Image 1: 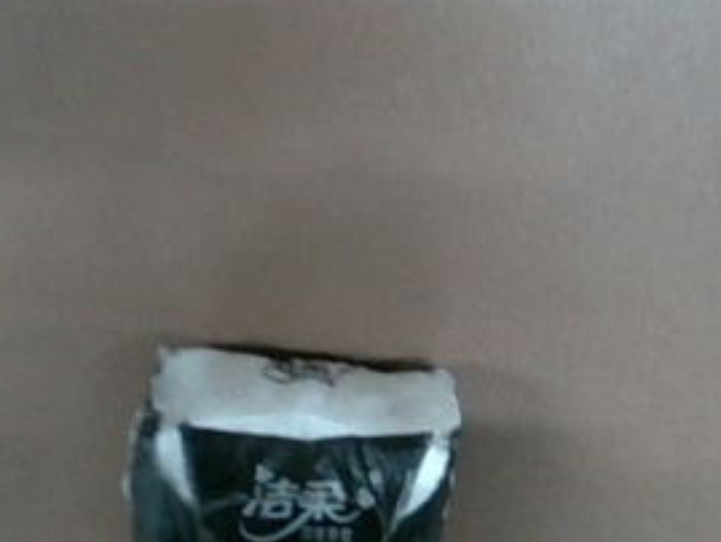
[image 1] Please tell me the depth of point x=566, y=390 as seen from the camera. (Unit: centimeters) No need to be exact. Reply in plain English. Close to 19 centimeters.
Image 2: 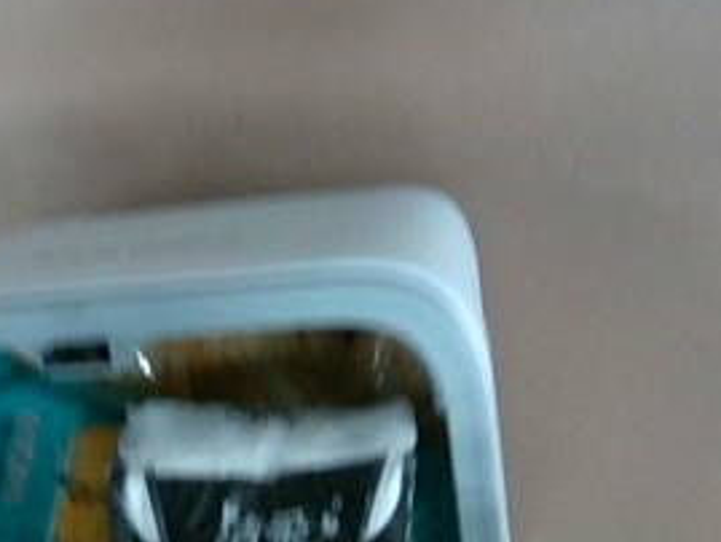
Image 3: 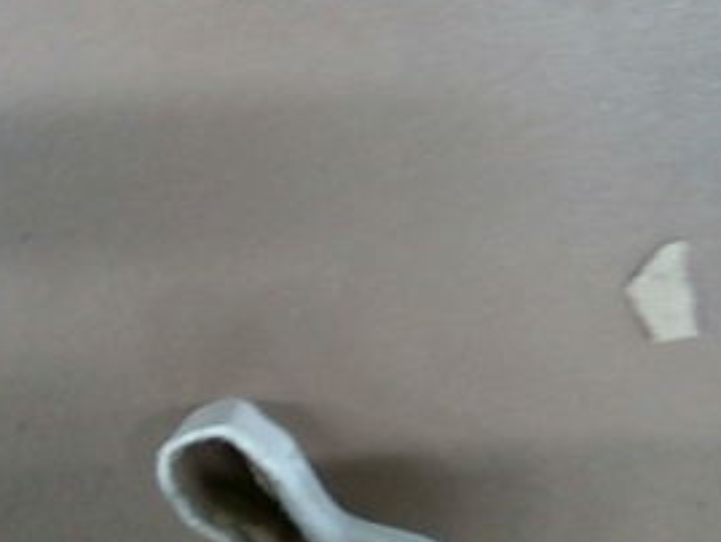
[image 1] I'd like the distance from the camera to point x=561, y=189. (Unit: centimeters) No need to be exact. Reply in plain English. It's roughly 18 centimeters from the lens.
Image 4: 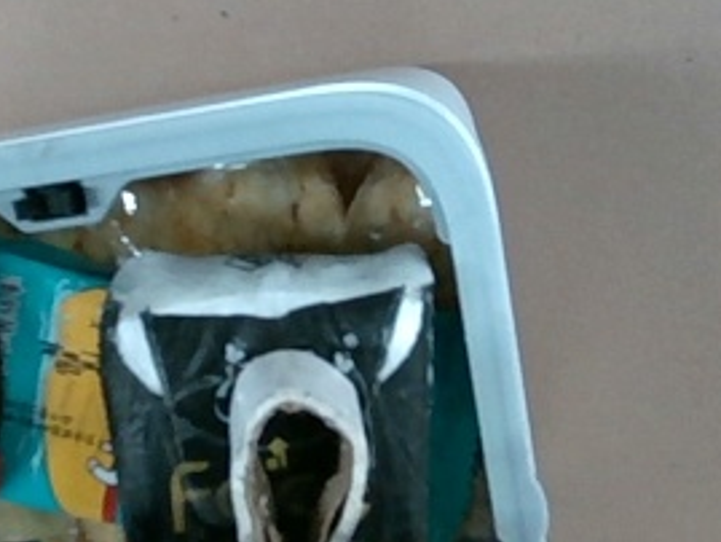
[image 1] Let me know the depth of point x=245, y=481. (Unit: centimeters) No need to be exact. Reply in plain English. Approximately 17 centimeters.
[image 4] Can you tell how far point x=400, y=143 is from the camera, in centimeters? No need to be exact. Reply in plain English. Maybe 17 centimeters.
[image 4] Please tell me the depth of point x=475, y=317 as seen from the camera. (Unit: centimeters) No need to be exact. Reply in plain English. I'd estimate 17 centimeters.
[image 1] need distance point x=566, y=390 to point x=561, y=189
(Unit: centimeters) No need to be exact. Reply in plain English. About 4 centimeters, straight-line.
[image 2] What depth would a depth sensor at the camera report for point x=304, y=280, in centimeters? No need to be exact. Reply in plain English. About 19 centimeters from the camera.
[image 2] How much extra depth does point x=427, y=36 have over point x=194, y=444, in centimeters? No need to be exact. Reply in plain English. I'd say 10 centimeters.
